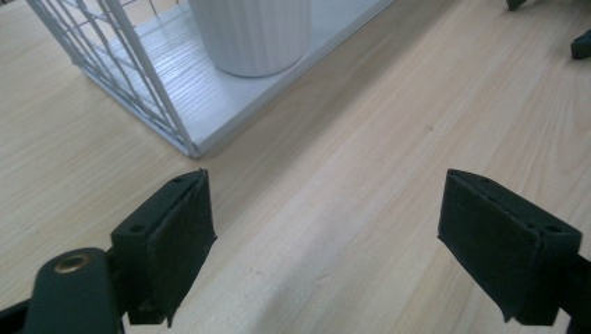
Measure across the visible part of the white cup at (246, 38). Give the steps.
True span ≈ 7.5 cm
Endpoints: (202, 38), (308, 38)
Apparent span = 308 - 202 = 106 px
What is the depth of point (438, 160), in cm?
19.3
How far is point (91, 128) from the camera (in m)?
0.220
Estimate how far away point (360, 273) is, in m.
0.157
